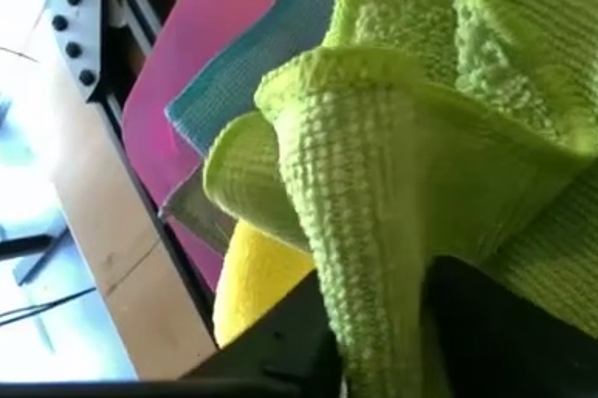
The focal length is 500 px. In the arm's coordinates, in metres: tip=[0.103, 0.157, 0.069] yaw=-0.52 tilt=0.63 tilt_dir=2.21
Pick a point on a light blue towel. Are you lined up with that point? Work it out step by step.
Light blue towel: pixel (259, 53)
Going straight down, the gripper lands at: (438, 261)
Error right in the picture ≈ -0.075 m
Error up in the picture ≈ 0.061 m
Picture right, in the arm's axes = (cos(yaw), sin(yaw)) = (cos(-0.52), sin(-0.52)) = (0.868, -0.497)
Picture up, in the arm's axes = (-sin(yaw), cos(yaw)) = (0.497, 0.868)
Move = error right * picture right + error up * picture up = -0.075 * (0.868, -0.497) + 0.061 * (0.497, 0.868) = (-0.035, 0.090) m
New position = tip + move = (0.103, 0.157) + (-0.035, 0.090) = (0.068, 0.247) m
Length of the move = sqrt((-0.035)^2 + 0.090^2) = 0.097 m
Lined up (within 0.02 m)? 0.097 >= 0.02, so no
